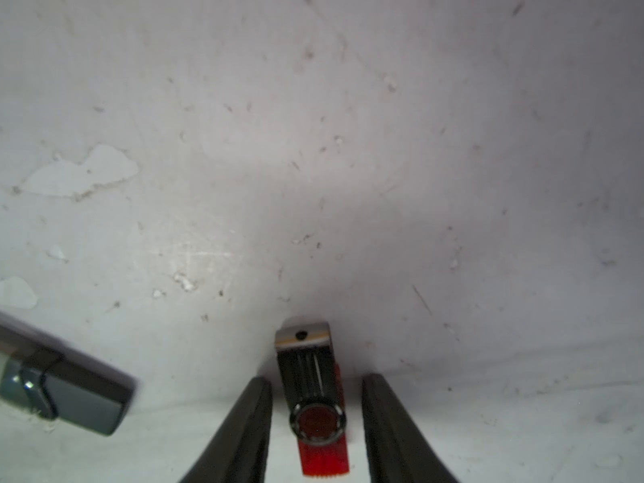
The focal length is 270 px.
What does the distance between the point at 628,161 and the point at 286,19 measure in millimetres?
100

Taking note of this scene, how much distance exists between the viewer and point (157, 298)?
8.6 centimetres

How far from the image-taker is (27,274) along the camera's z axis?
0.082 m

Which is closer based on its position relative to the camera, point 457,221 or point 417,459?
point 417,459

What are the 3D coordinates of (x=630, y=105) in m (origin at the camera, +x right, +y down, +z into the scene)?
(0.082, -0.034, 0.074)

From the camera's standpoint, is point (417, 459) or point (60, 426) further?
point (60, 426)

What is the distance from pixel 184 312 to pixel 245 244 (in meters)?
0.031

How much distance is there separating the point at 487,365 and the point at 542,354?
19 mm

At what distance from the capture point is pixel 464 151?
0.076 meters

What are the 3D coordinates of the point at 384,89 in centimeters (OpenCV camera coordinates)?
(1.6, -3.7, 7.1)

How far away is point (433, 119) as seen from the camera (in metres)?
0.073

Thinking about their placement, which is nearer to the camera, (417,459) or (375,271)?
(417,459)

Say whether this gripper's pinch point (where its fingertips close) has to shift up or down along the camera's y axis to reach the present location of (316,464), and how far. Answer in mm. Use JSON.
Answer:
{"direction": "down", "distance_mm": 24}

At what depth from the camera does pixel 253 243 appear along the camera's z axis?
82mm

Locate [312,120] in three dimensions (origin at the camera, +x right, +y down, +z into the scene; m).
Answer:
(-0.003, -0.031, 0.072)

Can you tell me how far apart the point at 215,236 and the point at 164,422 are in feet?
0.239

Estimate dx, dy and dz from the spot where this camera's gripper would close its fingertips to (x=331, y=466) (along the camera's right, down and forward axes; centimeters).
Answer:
(0.5, 2.5, 0.1)

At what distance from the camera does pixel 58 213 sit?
77 mm

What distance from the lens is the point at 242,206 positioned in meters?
0.078

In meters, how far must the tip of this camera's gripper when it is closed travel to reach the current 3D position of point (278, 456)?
0.035

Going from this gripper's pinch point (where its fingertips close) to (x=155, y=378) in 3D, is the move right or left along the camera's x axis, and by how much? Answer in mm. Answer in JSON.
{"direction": "left", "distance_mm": 57}

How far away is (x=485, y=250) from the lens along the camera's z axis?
8.4 cm

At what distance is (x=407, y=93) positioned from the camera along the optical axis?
0.234ft

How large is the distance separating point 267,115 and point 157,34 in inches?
1.26

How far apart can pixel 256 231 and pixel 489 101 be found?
0.072m
